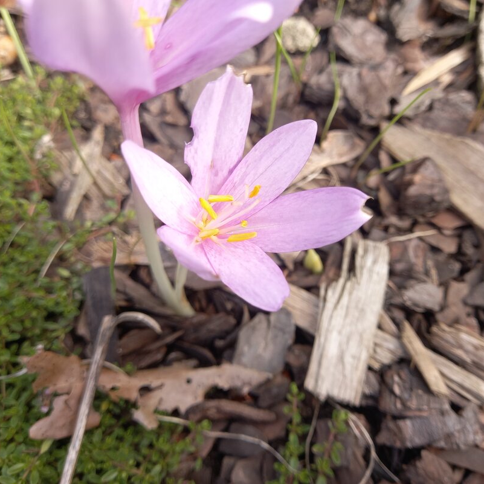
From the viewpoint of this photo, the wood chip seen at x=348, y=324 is 19cm away.
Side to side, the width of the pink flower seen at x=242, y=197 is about 5cm.
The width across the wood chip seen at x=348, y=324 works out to 2cm.
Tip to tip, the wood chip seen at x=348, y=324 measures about 6cm.
